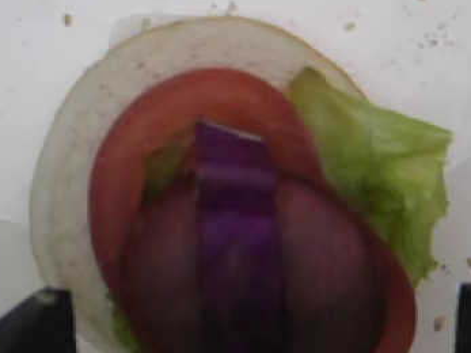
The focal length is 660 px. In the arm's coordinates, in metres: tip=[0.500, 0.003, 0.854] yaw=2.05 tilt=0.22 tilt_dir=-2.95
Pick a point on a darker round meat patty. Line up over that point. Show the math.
Darker round meat patty: pixel (330, 281)
Where the gripper would land: (262, 310)
Offset right in the picture ~ 0.014 m
Offset up in the picture ~ 0.004 m
Picture right, in the arm's axes = (cos(yaw), sin(yaw)) = (cos(2.05), sin(2.05)) = (-0.461, 0.887)
Picture up, in the arm's axes = (-sin(yaw), cos(yaw)) = (-0.887, -0.461)
Move = offset right * picture right + offset up * picture up = 0.014 * (-0.461, 0.887) + 0.004 * (-0.887, -0.461) = (-0.010, 0.011) m
Target = tip + move = (0.500, 0.003) + (-0.010, 0.011) = (0.490, 0.014) m
Length of the move = sqrt((-0.010)**2 + 0.011**2) = 0.015 m
Lined up before the move (within 0.02 m)? 0.015 < 0.02, so yes
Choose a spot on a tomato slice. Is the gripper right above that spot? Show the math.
Tomato slice: pixel (152, 131)
Where the gripper would land: (262, 310)
Offset right in the picture ~ -0.024 m
Offset up in the picture ~ 0.035 m
Picture right, in the arm's axes = (cos(yaw), sin(yaw)) = (cos(2.05), sin(2.05)) = (-0.461, 0.887)
Picture up, in the arm's axes = (-sin(yaw), cos(yaw)) = (-0.887, -0.461)
Move = offset right * picture right + offset up * picture up = -0.024 * (-0.461, 0.887) + 0.035 * (-0.887, -0.461) = (-0.020, -0.037) m
Target = tip + move = (0.500, 0.003) + (-0.020, -0.037) = (0.480, -0.034) m
Length of the move = sqrt((-0.020)**2 + (-0.037)**2) = 0.042 m
Lined up (within 0.02 m)? 0.042 >= 0.02, so no
